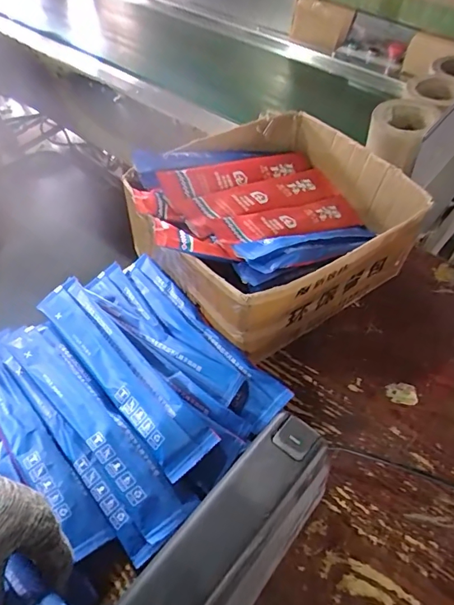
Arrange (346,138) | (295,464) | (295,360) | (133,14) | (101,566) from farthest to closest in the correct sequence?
(133,14)
(346,138)
(295,360)
(101,566)
(295,464)

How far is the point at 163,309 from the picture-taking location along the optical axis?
0.55 meters

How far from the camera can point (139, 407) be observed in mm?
445

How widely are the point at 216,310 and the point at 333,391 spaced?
17.9cm

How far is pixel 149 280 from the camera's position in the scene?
581 mm

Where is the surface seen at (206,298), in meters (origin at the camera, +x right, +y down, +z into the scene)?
(-0.024, -0.005, 0.508)

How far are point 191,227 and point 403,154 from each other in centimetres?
43.8

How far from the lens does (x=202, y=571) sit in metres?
0.30

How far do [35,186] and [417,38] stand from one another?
1.57 m

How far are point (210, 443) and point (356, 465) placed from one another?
17.6 centimetres

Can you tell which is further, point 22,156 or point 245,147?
point 22,156

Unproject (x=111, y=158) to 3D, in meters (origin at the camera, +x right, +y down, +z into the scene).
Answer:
(-0.515, -0.639, 1.957)

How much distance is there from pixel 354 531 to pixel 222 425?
0.558ft

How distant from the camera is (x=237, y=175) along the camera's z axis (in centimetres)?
60.5

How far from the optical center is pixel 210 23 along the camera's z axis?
4.358 ft

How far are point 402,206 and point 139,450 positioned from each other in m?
0.46

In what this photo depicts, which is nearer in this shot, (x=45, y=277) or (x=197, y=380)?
(x=197, y=380)

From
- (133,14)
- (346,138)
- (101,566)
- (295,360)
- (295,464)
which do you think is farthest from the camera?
(133,14)

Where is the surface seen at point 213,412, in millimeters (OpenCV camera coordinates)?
(-13, 112, 449)

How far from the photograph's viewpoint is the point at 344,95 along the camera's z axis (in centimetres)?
108.2

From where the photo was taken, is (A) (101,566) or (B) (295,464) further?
(A) (101,566)

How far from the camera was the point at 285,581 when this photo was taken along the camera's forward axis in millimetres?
414

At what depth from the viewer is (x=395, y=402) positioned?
53.4 cm
